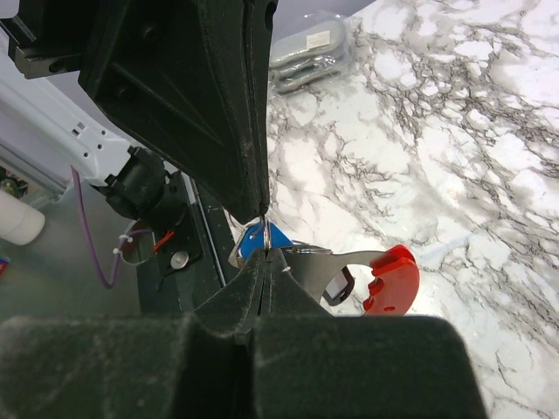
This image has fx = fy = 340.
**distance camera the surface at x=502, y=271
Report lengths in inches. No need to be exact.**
13 inches

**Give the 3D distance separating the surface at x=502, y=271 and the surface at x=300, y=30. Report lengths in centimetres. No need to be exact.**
52 centimetres

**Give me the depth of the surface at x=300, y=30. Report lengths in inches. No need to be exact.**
24 inches

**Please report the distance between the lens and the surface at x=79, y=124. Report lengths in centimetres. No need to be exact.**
39 centimetres

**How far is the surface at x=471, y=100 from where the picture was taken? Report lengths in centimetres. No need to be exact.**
47 centimetres

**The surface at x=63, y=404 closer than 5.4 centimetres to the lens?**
Yes

